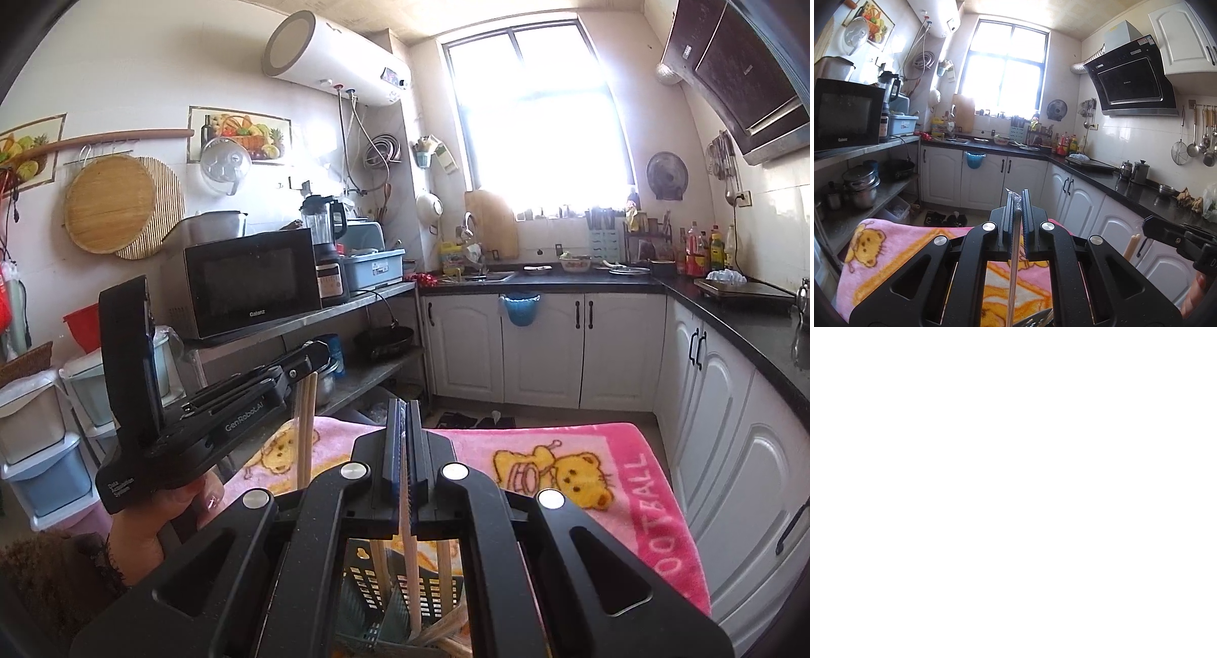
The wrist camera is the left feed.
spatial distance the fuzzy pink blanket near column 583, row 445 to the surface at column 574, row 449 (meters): 0.021
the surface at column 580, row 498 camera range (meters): 0.362
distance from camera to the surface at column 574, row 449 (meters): 0.480
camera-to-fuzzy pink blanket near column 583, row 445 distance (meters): 0.478
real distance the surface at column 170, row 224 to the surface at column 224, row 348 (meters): 0.576
